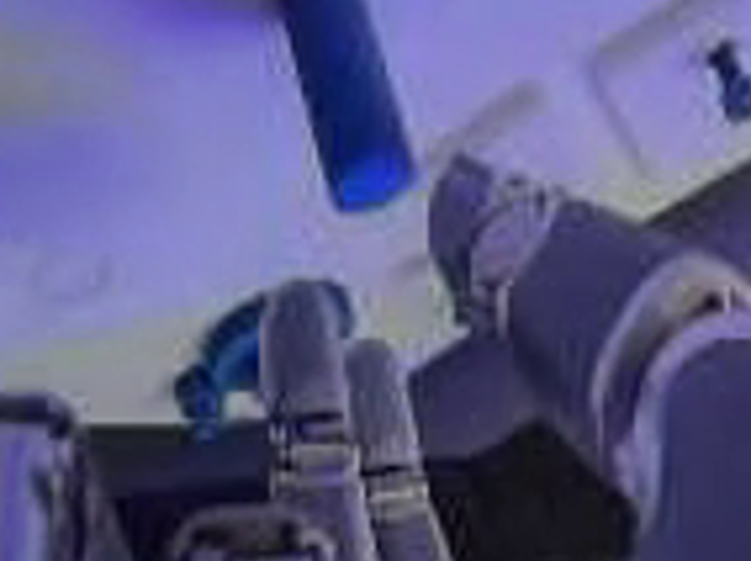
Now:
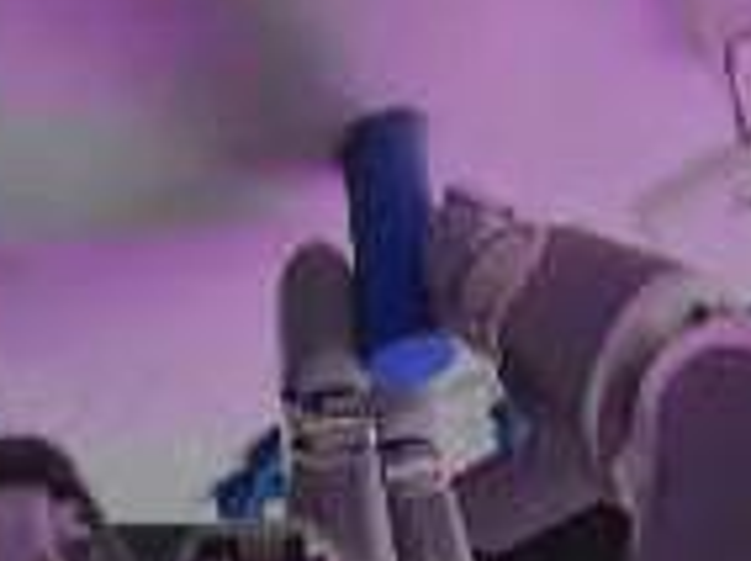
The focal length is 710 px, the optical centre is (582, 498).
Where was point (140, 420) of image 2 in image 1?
[94, 301]
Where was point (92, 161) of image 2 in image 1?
[35, 26]
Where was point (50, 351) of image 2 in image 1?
[3, 236]
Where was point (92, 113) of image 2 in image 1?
out of view
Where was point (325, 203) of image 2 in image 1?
[267, 55]
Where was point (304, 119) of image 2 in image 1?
out of view
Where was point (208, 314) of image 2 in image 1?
[159, 189]
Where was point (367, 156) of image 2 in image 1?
out of view
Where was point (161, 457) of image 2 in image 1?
[119, 344]
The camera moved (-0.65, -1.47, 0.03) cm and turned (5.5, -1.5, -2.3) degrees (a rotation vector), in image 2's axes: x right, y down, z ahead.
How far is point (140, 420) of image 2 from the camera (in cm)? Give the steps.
Match in image 1: (94, 301)
Lens distortion: too large to triangulate
Depth by eye ≈ 19.3 cm
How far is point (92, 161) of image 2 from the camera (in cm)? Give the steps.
Match in image 1: (35, 26)
Lens distortion: too large to triangulate
Depth by eye ≈ 10.5 cm
